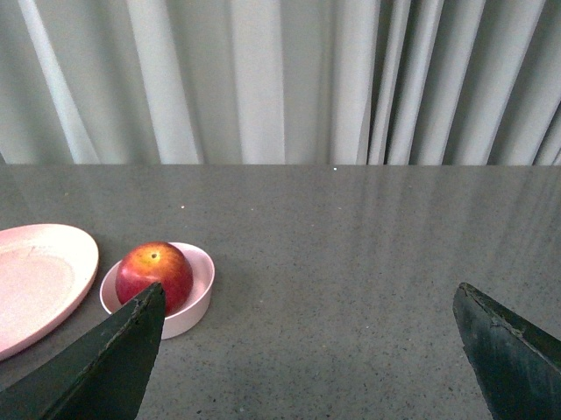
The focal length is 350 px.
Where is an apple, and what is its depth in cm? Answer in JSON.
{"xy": [154, 262], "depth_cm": 35.1}
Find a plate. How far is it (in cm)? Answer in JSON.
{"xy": [47, 260], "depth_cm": 46.8}
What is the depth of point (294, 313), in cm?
39.5
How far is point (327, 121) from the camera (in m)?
0.692
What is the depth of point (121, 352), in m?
0.076
